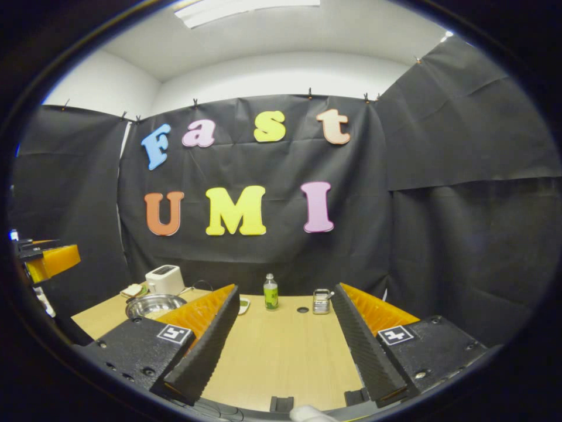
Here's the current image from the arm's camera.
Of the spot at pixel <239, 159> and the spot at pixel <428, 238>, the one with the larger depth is the spot at pixel <239, 159>.
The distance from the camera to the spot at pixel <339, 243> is 99.4 cm.
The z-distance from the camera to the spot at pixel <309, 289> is 99.3 cm.
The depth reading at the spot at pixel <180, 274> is 89.8 cm.
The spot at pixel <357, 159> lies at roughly 98.3 cm from the camera.
